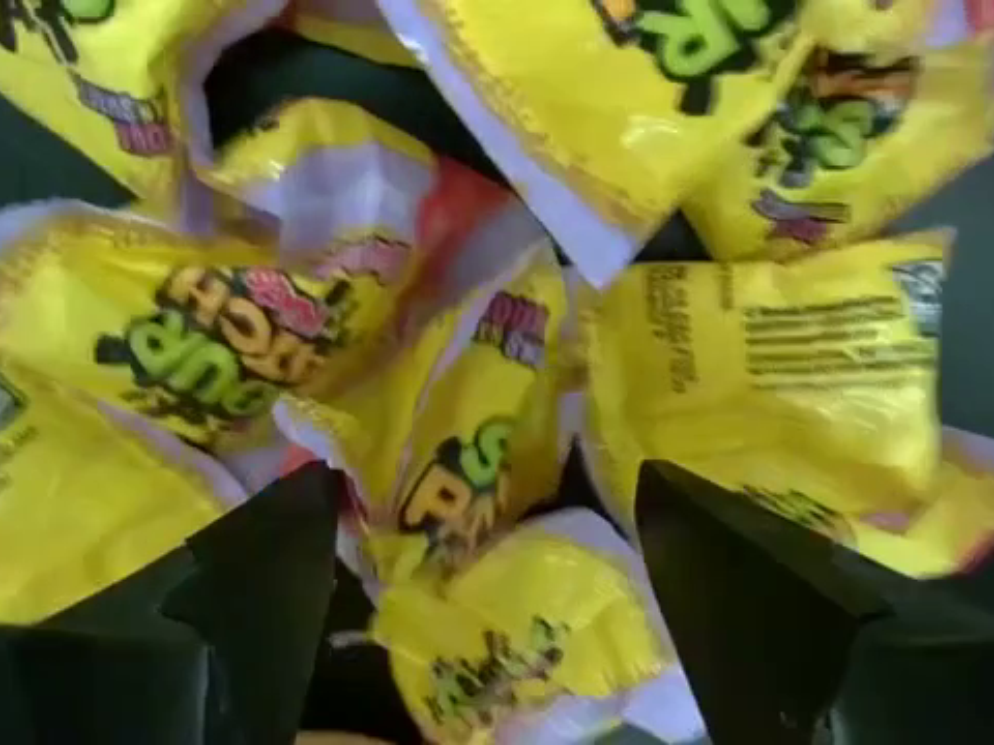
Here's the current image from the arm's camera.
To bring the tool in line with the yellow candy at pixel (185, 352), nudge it left.
